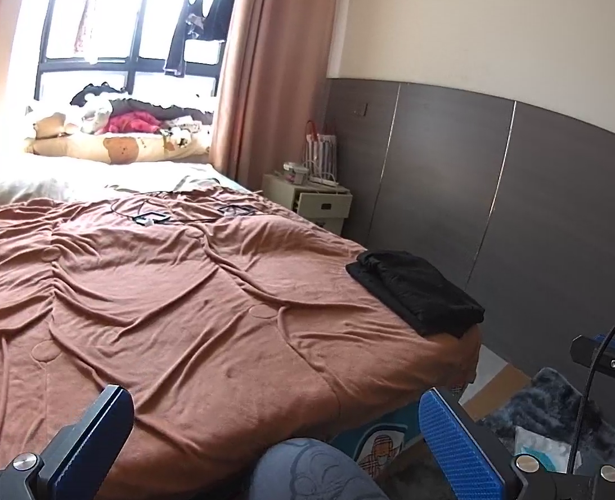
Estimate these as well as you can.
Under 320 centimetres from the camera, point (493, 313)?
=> Yes
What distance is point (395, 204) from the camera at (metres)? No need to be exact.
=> Approx. 1.88 metres
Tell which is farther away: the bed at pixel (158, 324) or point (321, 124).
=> Point (321, 124)
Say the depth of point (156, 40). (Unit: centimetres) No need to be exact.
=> Approx. 225 centimetres
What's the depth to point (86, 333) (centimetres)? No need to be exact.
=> Approx. 46 centimetres
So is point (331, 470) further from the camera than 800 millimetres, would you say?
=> No
